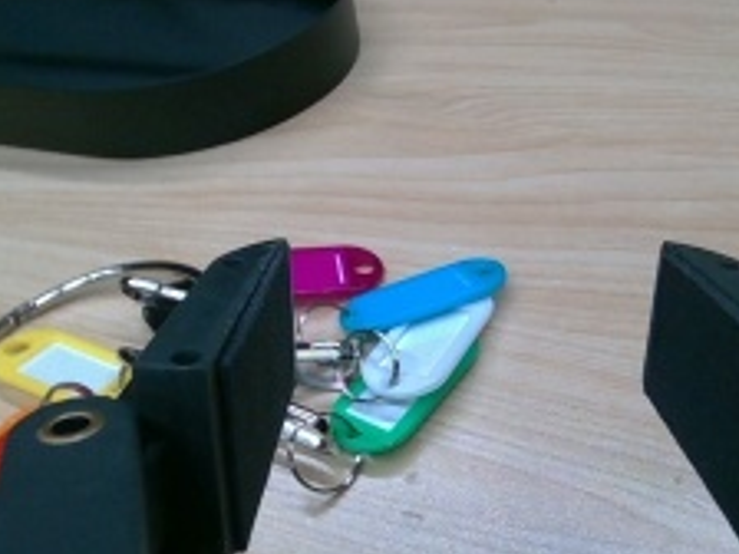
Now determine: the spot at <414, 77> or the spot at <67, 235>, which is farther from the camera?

The spot at <414, 77> sits farther back.

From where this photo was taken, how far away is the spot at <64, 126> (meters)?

Maybe 0.275 meters.

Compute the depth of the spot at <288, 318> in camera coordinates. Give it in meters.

0.108 meters or so.

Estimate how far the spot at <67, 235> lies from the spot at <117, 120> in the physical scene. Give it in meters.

roughly 0.048 meters

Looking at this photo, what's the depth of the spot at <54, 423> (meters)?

Roughly 0.071 meters.

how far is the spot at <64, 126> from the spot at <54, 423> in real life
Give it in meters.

Just about 0.231 meters.

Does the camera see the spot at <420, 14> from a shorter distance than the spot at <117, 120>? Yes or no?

no

